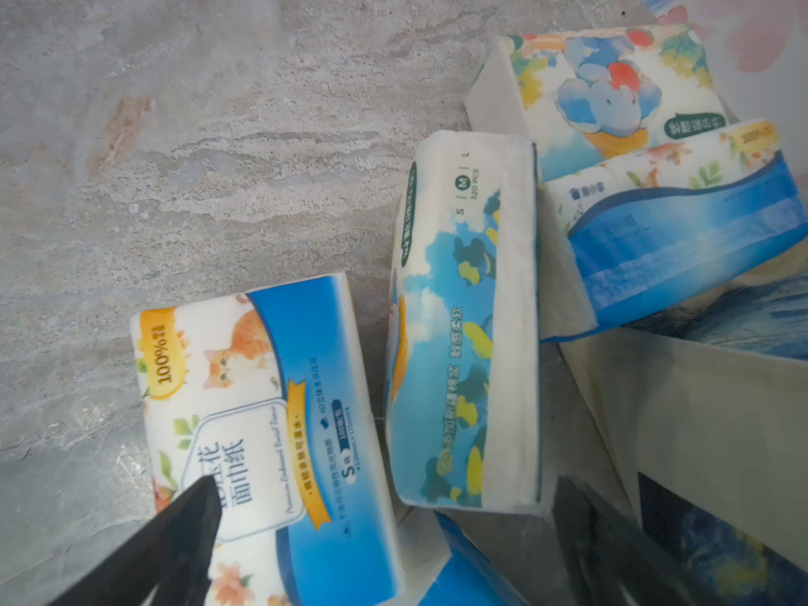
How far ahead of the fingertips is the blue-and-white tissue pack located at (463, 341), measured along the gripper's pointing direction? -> approximately 2.1 inches
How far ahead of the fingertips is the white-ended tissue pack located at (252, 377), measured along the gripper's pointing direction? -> approximately 2.0 inches
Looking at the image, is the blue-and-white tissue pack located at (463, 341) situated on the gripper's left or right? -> right
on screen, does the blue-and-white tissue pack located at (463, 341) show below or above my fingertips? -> above
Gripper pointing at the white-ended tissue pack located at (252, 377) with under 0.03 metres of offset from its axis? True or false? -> false
